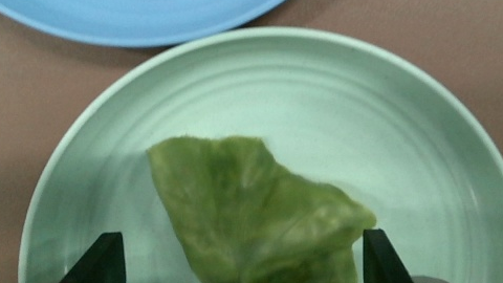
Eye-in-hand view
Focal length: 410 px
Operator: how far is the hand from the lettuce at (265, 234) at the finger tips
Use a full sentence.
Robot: The gap between the jaw tips and the lettuce at (265, 234) is about 13 millimetres.
